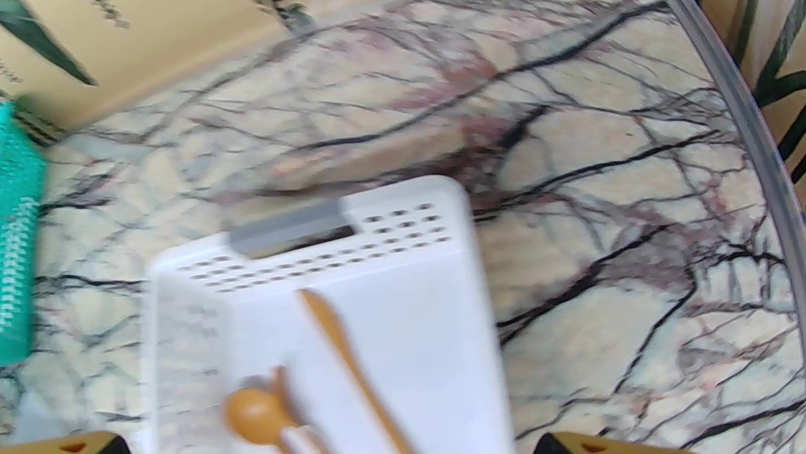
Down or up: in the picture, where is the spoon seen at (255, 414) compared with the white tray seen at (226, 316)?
down
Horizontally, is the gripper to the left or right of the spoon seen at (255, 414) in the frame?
right
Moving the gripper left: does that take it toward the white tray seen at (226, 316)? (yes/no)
yes
